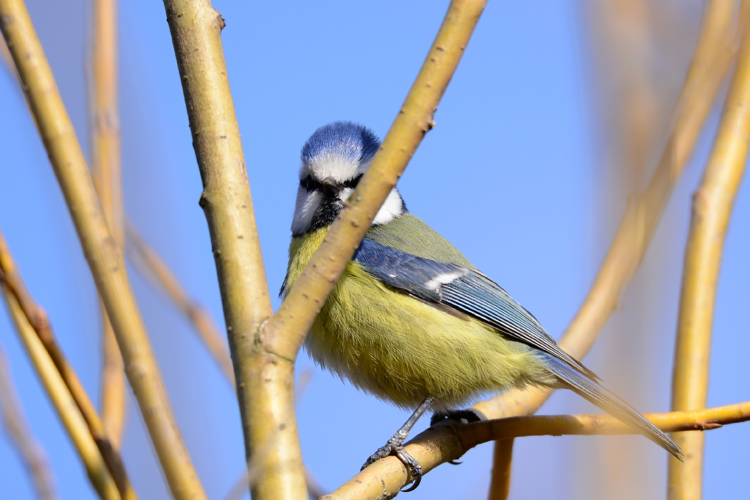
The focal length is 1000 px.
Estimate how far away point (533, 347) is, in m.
0.240
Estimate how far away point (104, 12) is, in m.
0.176
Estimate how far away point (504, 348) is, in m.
0.239
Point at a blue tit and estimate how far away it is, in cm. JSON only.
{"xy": [419, 307], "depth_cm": 23.8}
